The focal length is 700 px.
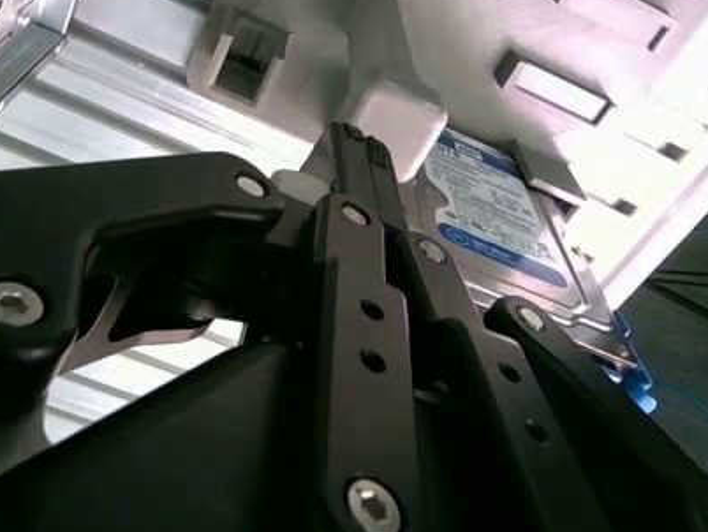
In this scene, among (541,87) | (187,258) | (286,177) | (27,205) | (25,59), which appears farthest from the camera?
(541,87)

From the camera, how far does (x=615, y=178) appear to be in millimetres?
396

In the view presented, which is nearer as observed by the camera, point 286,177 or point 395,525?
point 395,525

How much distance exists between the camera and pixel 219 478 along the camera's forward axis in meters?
0.07

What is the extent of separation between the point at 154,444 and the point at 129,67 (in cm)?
31.6

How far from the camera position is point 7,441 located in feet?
0.23

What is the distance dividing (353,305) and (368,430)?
0.074 feet

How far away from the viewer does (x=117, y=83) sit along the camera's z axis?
351mm

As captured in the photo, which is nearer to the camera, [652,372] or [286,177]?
[286,177]

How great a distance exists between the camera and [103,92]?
1.159 feet

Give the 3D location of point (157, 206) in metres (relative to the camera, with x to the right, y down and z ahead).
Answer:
(-0.028, -0.008, 0.097)

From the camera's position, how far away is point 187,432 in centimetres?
7.2

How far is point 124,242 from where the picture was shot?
92 mm

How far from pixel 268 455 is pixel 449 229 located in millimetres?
203

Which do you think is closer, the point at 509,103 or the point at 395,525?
the point at 395,525

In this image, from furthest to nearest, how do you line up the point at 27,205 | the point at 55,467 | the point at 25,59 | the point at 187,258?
the point at 25,59
the point at 187,258
the point at 27,205
the point at 55,467

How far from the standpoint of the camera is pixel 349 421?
0.246 ft

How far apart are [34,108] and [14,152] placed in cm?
3.2

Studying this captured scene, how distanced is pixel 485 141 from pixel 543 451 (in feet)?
0.99

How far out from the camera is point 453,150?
1.102 feet

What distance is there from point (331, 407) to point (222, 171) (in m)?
0.05

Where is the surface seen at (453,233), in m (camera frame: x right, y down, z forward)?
(0.038, -0.013, 0.271)

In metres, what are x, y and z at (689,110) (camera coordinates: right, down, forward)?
(0.175, -0.082, 0.373)
